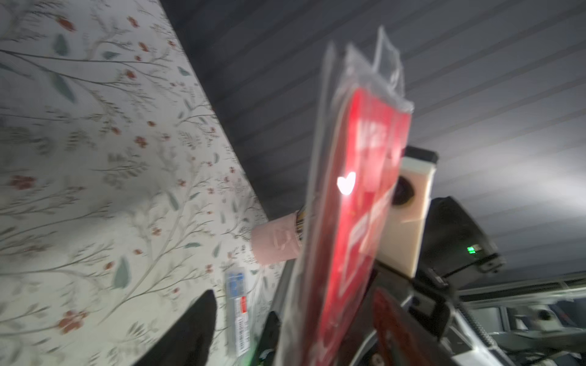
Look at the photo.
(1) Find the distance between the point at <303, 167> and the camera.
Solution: 21.5 in.
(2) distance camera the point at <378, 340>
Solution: 3.3 in.
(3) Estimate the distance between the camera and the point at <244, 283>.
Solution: 15.6 in.
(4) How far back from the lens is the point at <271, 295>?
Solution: 18.7 in.
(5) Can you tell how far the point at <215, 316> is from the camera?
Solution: 3.8 in.
